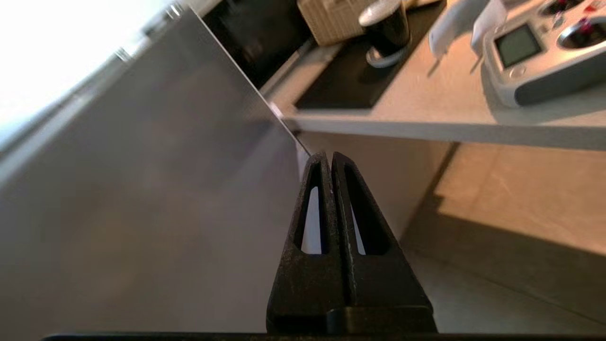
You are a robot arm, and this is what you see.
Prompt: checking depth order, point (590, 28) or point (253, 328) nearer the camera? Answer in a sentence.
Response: Looking at point (590, 28) and point (253, 328), the camera sits closer to point (590, 28).

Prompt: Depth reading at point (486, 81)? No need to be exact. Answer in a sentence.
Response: In camera coordinates, point (486, 81) has a depth of 45 cm.

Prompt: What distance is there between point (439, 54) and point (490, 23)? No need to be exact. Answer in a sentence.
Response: The vector from point (439, 54) to point (490, 23) has a length of 11 cm.

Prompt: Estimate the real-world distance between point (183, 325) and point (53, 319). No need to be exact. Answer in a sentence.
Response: The real-world distance between point (183, 325) and point (53, 319) is approximately 22 cm.

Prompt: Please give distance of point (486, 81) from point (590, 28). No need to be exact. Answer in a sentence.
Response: The distance separating point (486, 81) and point (590, 28) is roughly 13 cm.

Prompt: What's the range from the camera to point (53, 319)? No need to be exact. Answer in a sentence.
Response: Looking through the camera, point (53, 319) is about 49 cm away.

